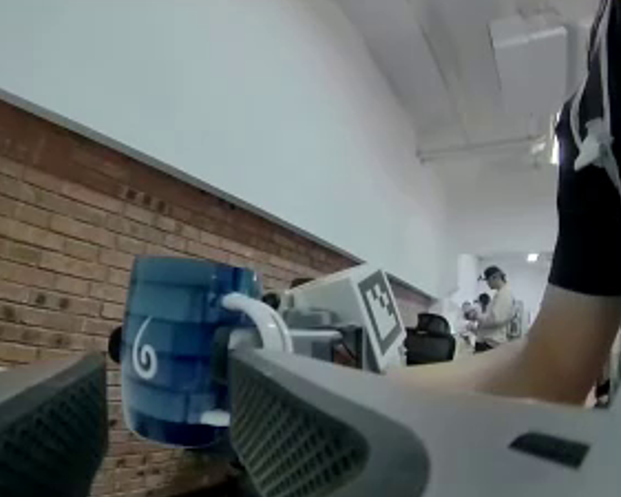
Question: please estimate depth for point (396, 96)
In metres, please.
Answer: 3.05 metres.

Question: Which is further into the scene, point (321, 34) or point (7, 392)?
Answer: Point (321, 34).

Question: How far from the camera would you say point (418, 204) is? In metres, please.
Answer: 3.63 metres.

